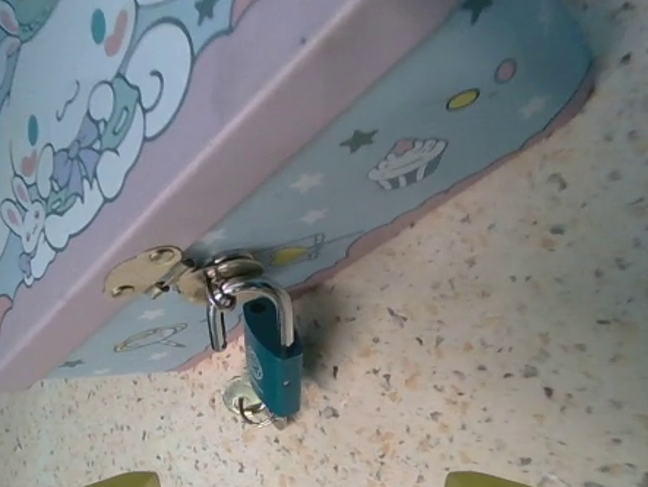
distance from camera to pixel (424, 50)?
~0.087 meters
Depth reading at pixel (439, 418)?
~0.140 meters
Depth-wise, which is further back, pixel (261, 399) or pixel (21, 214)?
Pixel (261, 399)
